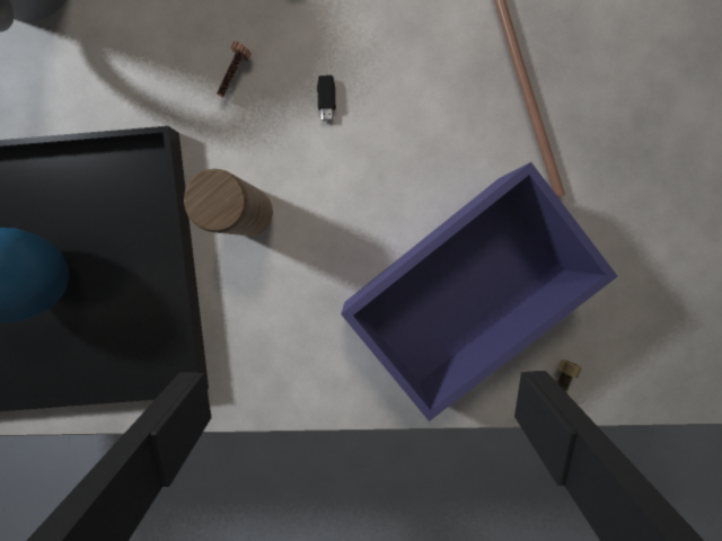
Is the tray at pixel 477,290 nearer to the camera than point 229,180, or the other way round?
Answer: Point 229,180.
Of the plug at pixel 326,97 and the cylinder at pixel 227,204, is the latter farther from the camera?
Answer: Nope.
Is the bolt at pixel 568,373 nearer than 6 inches to the camera or not?
Answer: Nope.
Does the ball at pixel 28,275 fall at a range of less than 5 inches from the camera?
Answer: Nope.
For the log: distance between the cylinder at pixel 227,204 and the tray at pixel 477,290? (in inches)
Answer: 6 inches.
What distance is there between the ball at pixel 28,275 and the bolt at pixel 568,373? (in inches)
Answer: 13 inches.
So how far is the plug at pixel 326,97 from point 229,180? (in inches)
Answer: 4 inches.
